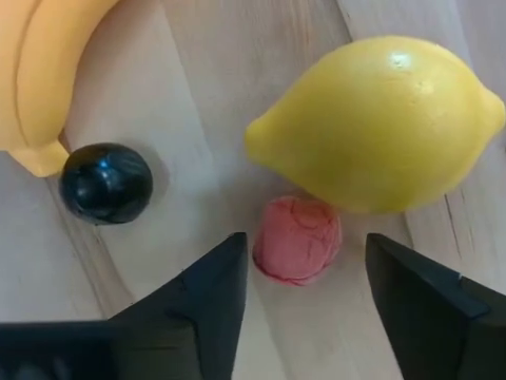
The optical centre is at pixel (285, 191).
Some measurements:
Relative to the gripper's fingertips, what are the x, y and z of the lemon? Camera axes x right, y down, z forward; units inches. (0.4, -1.3, -1.4)
